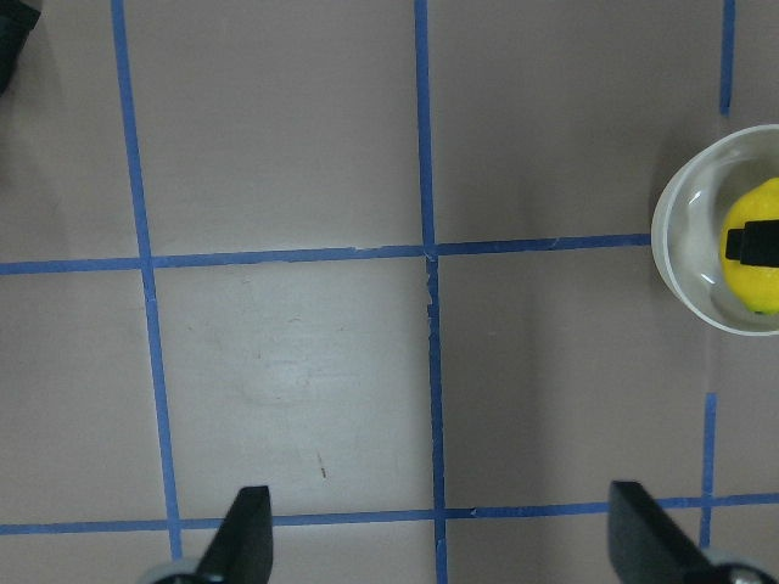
whats the distance to the lemon from the gripper fingers
Measure in cm. 36.7 cm
If you want to line up with the bowl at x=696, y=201, is it a left or a right move? right
Based on the wrist camera, what up or down move of the end effector aligns it with the bowl in cm? 9.9 cm up
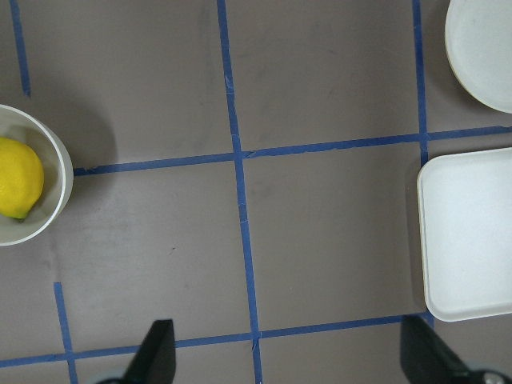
whats the distance to the lemon from the gripper fingers
Measure in cm. 37.7 cm
If you want to line up with the bowl at x=18, y=126, is it a left or a right move? left
Based on the wrist camera, what up or down move of the end effector aligns it with the bowl at x=18, y=126 in cm? 10.5 cm up
